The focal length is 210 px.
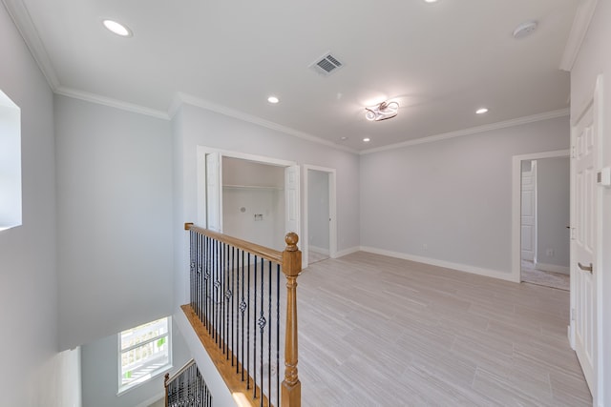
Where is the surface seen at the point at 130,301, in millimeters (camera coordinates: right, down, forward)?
(-2464, 1383, 2986)

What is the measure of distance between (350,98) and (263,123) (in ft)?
4.97

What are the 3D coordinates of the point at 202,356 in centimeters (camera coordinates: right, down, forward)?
(-102, 151, 210)

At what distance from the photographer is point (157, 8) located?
1.50 m

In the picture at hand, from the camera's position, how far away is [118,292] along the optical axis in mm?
2904

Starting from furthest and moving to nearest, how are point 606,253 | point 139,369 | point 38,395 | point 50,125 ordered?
point 139,369 → point 50,125 → point 38,395 → point 606,253

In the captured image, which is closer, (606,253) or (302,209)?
(606,253)

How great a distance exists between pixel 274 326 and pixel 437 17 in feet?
10.4

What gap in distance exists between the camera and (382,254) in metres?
5.25

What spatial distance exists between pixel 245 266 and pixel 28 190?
11.0 ft

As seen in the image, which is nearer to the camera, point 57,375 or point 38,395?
point 38,395

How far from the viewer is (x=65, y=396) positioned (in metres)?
2.78

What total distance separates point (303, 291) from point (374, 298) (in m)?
1.04

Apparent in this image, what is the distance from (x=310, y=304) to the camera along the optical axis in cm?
282

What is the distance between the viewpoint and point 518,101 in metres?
2.89

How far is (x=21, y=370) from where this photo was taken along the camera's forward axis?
1614mm

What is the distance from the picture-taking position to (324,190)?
5781 millimetres

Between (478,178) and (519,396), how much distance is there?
3532 mm

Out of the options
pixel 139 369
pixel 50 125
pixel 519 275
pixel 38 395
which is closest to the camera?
pixel 38 395

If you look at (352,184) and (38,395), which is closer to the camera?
(38,395)

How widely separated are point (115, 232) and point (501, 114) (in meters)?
5.95

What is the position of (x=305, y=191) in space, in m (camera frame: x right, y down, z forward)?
(0.01, -0.26, 4.37)

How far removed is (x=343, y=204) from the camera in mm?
5262
